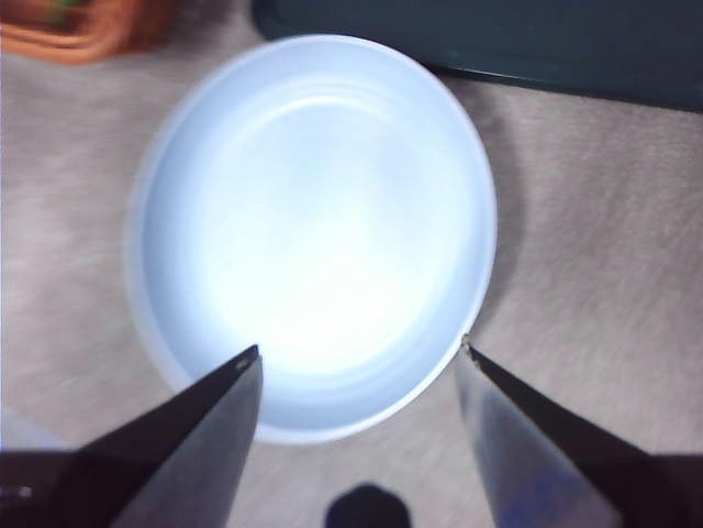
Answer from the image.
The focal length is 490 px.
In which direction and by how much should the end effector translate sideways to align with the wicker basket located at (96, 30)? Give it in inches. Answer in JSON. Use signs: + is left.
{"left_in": 5.3}
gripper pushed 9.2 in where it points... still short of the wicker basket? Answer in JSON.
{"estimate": false}
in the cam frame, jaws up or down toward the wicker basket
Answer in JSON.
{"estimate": "up"}
